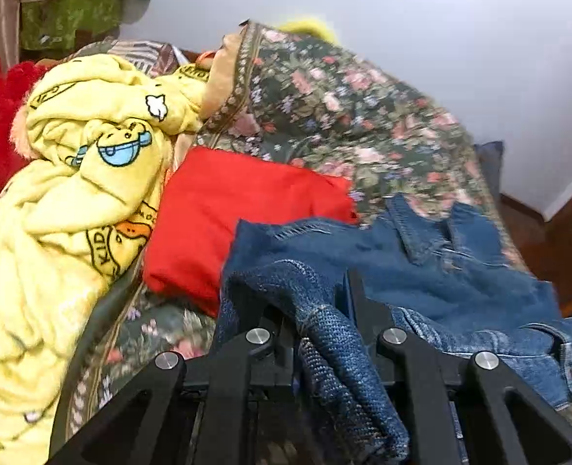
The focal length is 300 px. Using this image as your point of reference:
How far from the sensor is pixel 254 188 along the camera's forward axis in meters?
0.37

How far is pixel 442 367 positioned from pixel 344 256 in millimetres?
234

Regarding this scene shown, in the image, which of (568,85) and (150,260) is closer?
(150,260)

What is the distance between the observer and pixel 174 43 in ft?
3.97

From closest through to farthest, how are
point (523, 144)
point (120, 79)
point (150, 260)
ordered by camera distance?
point (150, 260), point (120, 79), point (523, 144)

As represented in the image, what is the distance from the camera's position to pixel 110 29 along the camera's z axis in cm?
104.2

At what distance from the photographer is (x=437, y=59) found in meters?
1.10

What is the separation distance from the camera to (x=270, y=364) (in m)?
0.08

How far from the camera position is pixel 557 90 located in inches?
38.93

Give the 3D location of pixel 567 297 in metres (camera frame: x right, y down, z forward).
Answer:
(1.784, 0.490, 1.264)

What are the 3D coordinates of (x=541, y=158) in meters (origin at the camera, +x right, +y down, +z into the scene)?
(1.609, -0.437, 1.348)

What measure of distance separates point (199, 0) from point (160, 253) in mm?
1344

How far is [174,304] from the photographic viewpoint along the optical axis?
31.5cm

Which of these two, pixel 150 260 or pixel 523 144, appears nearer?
pixel 150 260

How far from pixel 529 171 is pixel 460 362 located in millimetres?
2089

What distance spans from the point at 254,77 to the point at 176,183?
224 mm

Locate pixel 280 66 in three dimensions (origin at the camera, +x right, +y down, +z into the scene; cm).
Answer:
(-1.6, -28.2, 45.8)

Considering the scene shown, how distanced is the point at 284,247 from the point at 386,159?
31.7 cm

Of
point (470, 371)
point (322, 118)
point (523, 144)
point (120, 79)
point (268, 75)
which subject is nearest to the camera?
point (470, 371)

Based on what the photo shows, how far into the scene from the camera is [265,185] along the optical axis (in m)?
0.38

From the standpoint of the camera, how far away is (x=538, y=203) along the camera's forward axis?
5.320ft

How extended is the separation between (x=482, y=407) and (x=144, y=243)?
342mm

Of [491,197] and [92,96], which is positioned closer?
[92,96]
